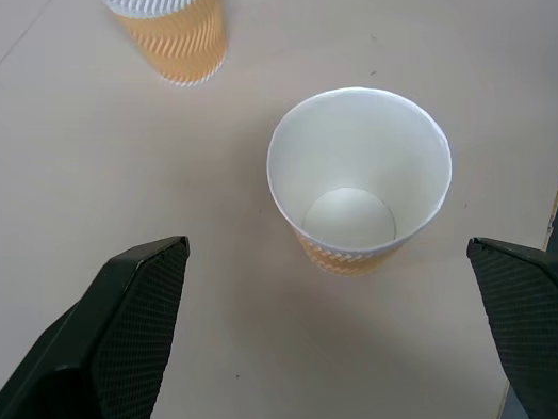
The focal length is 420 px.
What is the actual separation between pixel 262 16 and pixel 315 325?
0.738ft

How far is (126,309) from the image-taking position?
68 mm

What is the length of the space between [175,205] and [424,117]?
0.533 feet

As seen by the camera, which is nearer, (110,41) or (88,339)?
(88,339)

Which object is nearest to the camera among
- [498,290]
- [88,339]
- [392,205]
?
[88,339]

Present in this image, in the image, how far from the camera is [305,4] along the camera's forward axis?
0.311m

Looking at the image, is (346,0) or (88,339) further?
(346,0)

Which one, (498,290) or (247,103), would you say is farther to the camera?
(247,103)

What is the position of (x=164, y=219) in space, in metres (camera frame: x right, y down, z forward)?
(-0.072, 0.006, 0.266)

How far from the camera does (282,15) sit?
311mm

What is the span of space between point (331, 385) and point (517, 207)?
0.146 m

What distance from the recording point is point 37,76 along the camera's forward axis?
0.325 m

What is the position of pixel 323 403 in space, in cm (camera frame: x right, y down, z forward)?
(2.3, 10.1, 21.4)

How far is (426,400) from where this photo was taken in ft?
0.689

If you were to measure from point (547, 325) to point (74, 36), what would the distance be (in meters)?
0.369

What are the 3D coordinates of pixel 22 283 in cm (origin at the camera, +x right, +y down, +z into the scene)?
(-16.3, 4.7, 26.6)

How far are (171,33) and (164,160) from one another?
79 mm

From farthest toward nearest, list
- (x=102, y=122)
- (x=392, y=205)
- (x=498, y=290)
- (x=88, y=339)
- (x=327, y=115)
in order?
(x=102, y=122), (x=392, y=205), (x=327, y=115), (x=498, y=290), (x=88, y=339)

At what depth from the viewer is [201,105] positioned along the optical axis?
0.293 metres

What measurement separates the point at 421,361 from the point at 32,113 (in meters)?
0.313

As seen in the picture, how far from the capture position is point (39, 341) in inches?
2.46

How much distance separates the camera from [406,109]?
17.4 centimetres

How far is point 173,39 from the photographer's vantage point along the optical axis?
250 millimetres
